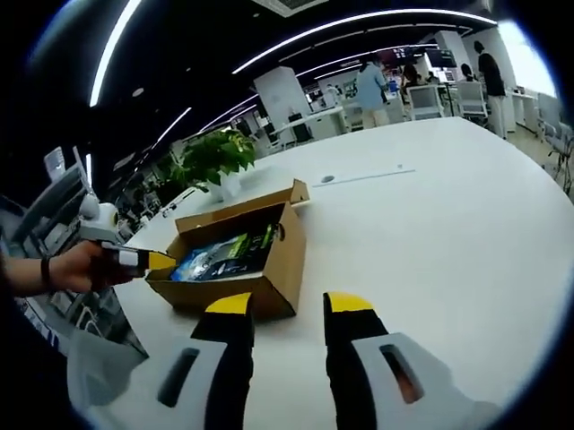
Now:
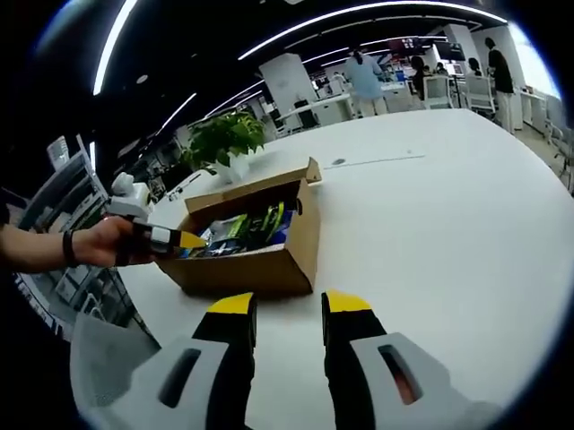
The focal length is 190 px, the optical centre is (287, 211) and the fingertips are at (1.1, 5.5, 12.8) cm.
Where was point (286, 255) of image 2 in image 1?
[266, 282]
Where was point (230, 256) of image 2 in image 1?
[214, 281]
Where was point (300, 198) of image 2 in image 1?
[282, 223]
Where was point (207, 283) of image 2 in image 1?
[196, 304]
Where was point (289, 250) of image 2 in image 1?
[268, 277]
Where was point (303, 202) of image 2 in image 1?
[286, 227]
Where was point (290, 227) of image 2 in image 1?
[269, 253]
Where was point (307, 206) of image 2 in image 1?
[290, 230]
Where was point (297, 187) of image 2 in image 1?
[281, 210]
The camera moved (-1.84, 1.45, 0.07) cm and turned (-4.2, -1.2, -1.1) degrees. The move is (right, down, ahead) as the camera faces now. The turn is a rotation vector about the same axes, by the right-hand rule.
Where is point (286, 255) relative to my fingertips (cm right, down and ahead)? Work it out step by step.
Match in image 1: (266, 282)
Lens distortion: too large to triangulate
Depth ≈ 18.9 cm
Right of the camera = (x − centre x) × depth / focal length = (286 − 287) × 18.9 / 190 = -0.1 cm
Down from the camera = (y − centre y) × depth / focal length = (255 − 211) × 18.9 / 190 = 4.4 cm
From the fingertips = (right, down, depth) − fingertips = (-0.1, 4.4, 18.9) − (1.1, 5.5, 12.8) = (-1.2, -1.1, 6.1) cm
Is that point where the fingertips would close? no
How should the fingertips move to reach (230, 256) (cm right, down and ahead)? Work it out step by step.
Match in image 1: (214, 281)
Lens distortion: too large to triangulate
Depth ≈ 21.1 cm
Right of the camera ≈ -6.8 cm
Down from the camera ≈ 5.3 cm
From the fingertips = (right, down, depth) − fingertips = (-6.8, 5.3, 21.1) − (1.1, 5.5, 12.8) = (-7.9, -0.2, 8.3) cm
Is that point where the fingertips would close? no
